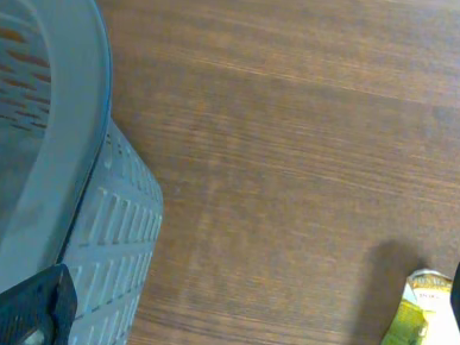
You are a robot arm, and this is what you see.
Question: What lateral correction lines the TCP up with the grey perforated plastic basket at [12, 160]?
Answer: left by 10.0 in

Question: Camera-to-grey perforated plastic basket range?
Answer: 15.1 in

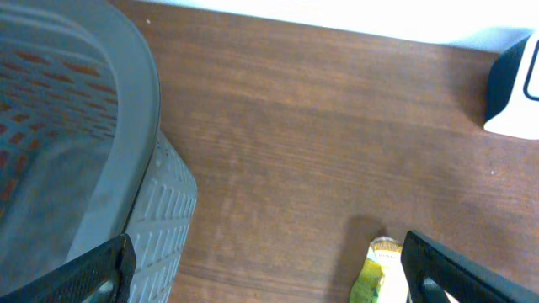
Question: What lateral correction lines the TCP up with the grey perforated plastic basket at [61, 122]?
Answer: left by 10.6 in

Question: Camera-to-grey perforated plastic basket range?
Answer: 13.7 in

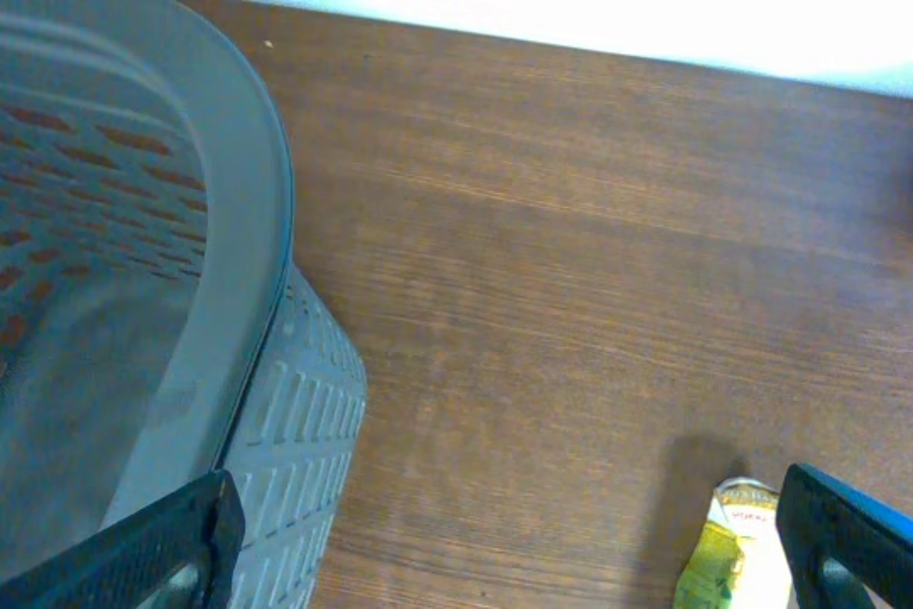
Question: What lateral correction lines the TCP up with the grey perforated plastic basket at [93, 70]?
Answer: left by 5.1 in

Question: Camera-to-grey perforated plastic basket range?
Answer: 6.6 in

